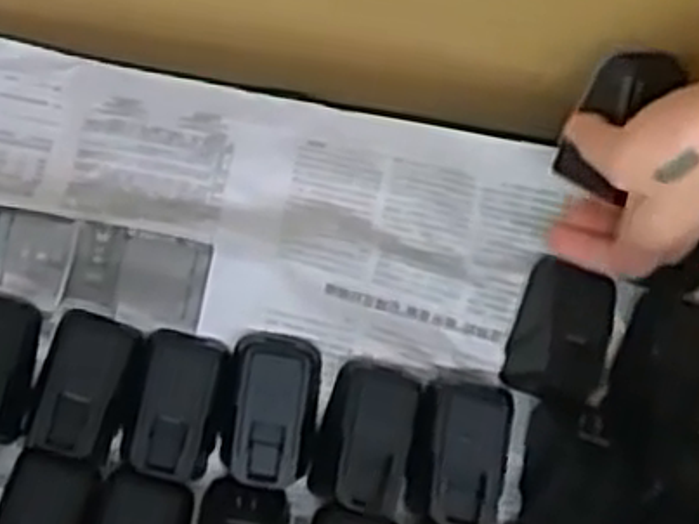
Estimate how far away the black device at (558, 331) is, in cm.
54.7
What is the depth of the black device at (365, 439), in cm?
52.6
